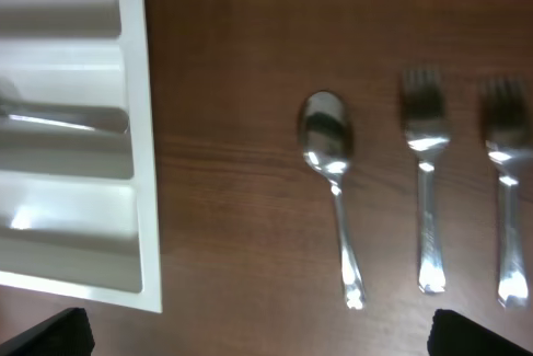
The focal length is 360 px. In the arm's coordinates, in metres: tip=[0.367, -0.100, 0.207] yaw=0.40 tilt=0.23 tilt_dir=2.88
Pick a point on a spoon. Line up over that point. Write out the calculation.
Spoon: pixel (323, 127)
Spot straight below the gripper: (304, 166)
Error right in the picture ≈ 0.014 m
Error up in the picture ≈ 0.032 m
Picture right, in the arm's axes = (cos(yaw), sin(yaw)) = (cos(0.40), sin(0.40)) = (0.921, 0.389)
Picture up, in the arm's axes = (-sin(yaw), cos(yaw)) = (-0.389, 0.921)
Move = error right × picture right + error up × picture up = 0.014 × (0.921, 0.389) + 0.032 × (-0.389, 0.921) = (0.000, 0.035) m
Target = tip + move = (0.367, -0.100) + (0.000, 0.035) = (0.367, -0.065) m
Length of the move = √(0.000² + 0.035²) = 0.035 m
Lined up before the move (within 0.02 m)? 0.035 ≥ 0.02, so no
